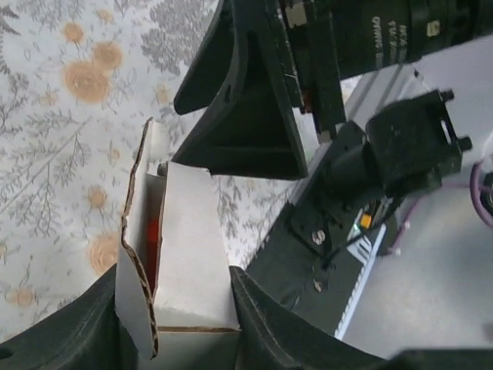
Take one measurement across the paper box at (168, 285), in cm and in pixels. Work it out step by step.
True span ≈ 3.2 cm
Edges: (116, 291), (229, 280)
Span in the image = √((229 - 116)² + (291 - 280)²) = 114 px
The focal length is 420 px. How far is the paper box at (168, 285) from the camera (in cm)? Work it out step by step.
Depth = focal length × true span / span in the image = 420 × 3.2 / 114 = 11.8 cm
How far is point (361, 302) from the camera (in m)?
0.464
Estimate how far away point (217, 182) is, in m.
0.432
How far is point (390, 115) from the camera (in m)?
0.387
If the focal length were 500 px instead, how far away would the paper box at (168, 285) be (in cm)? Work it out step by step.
Depth = focal length × true span / span in the image = 500 × 3.2 / 114 = 14.0 cm
